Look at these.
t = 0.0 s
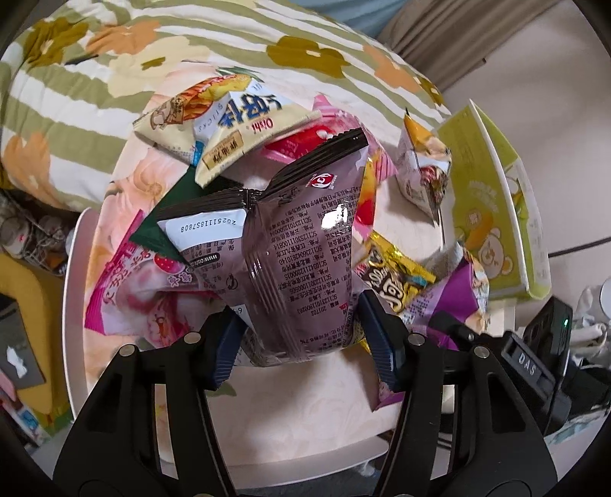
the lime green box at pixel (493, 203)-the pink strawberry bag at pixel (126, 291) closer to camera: the pink strawberry bag
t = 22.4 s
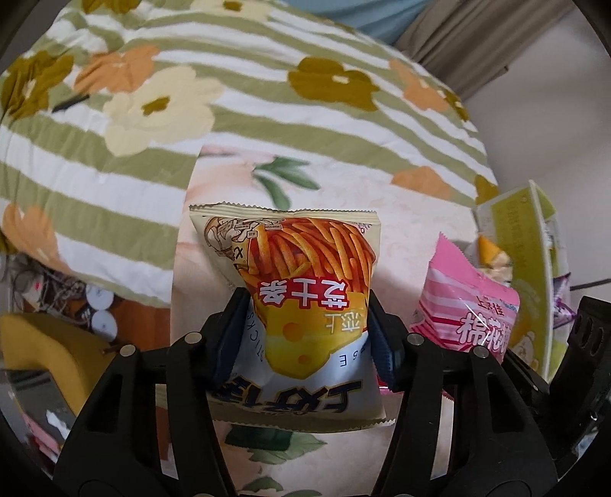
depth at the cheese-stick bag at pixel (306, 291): 9 cm
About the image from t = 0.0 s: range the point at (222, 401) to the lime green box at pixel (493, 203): 35 cm
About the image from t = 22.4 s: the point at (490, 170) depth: 77 cm
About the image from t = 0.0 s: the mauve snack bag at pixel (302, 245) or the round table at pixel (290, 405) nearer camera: the mauve snack bag
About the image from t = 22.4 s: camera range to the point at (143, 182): 33 cm
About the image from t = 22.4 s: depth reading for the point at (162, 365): 6 cm
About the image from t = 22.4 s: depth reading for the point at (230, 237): 11 cm
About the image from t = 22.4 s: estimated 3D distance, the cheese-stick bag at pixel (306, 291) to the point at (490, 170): 111 cm
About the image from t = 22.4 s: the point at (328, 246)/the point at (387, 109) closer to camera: the point at (328, 246)
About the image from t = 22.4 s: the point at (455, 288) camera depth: 12 cm
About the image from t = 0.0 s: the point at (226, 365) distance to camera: 8 cm
